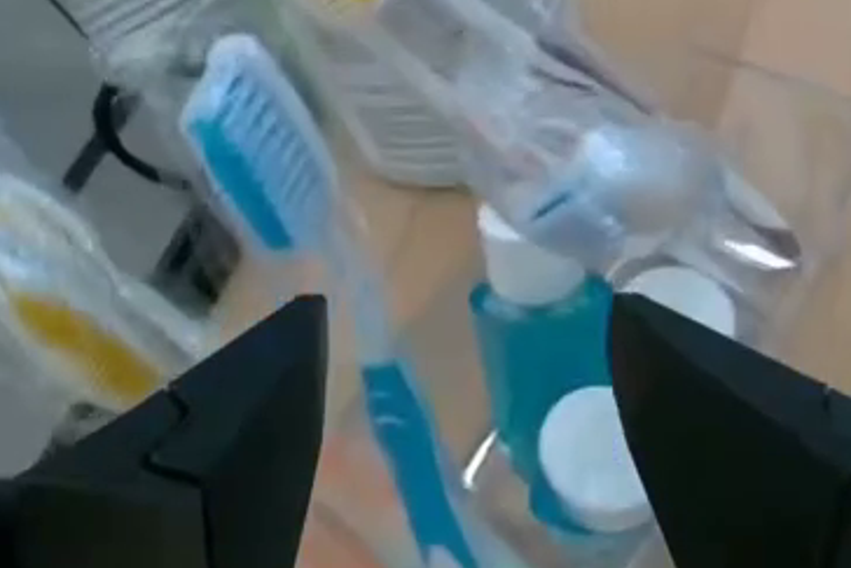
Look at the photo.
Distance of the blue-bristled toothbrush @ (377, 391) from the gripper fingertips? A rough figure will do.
My estimate: 38 millimetres.

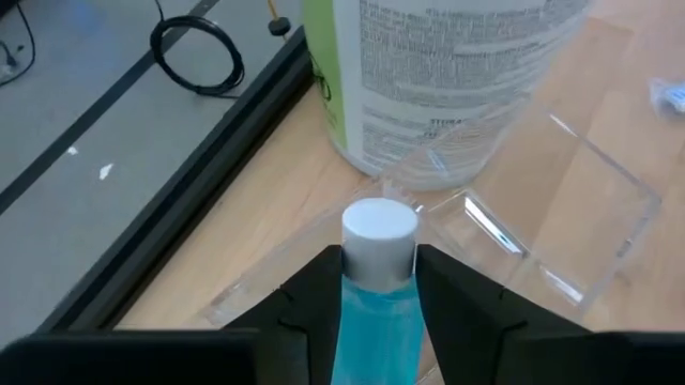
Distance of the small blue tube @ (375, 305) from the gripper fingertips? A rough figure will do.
My estimate: 15 millimetres.

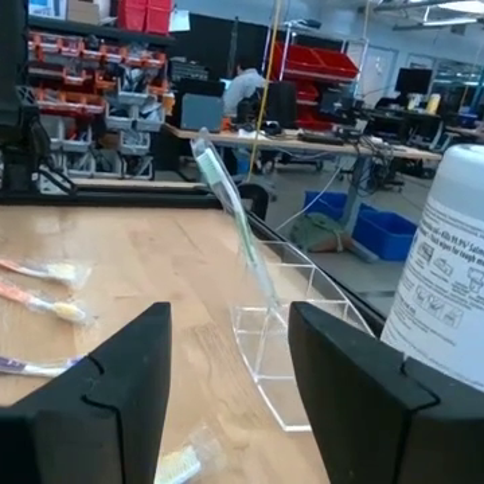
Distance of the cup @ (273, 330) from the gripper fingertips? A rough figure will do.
My estimate: 346 millimetres.

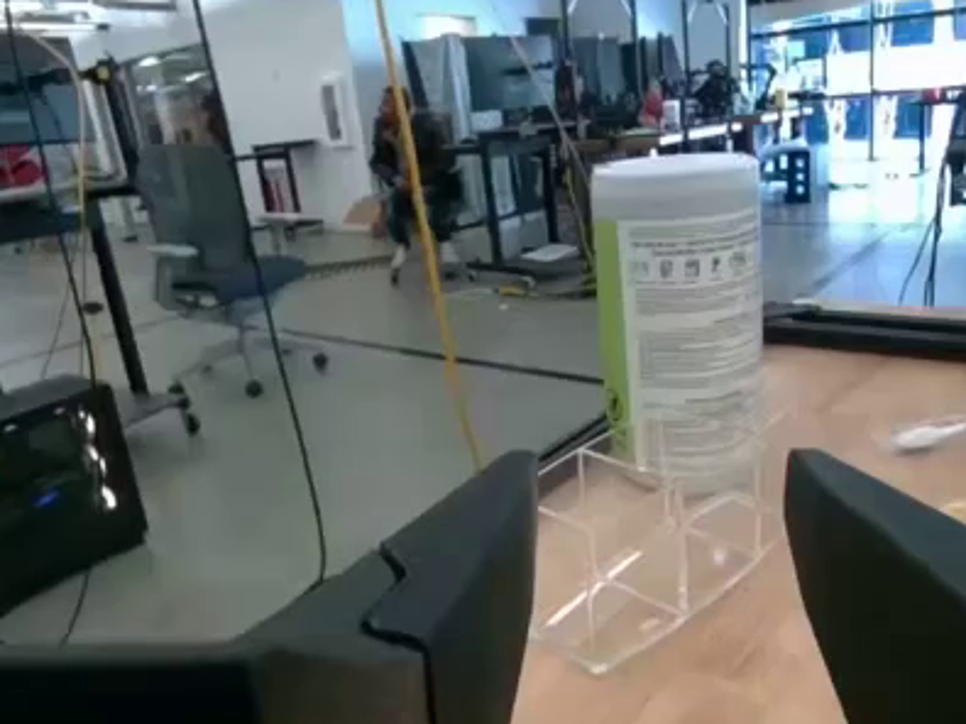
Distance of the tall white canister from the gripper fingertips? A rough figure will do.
My estimate: 385 millimetres.

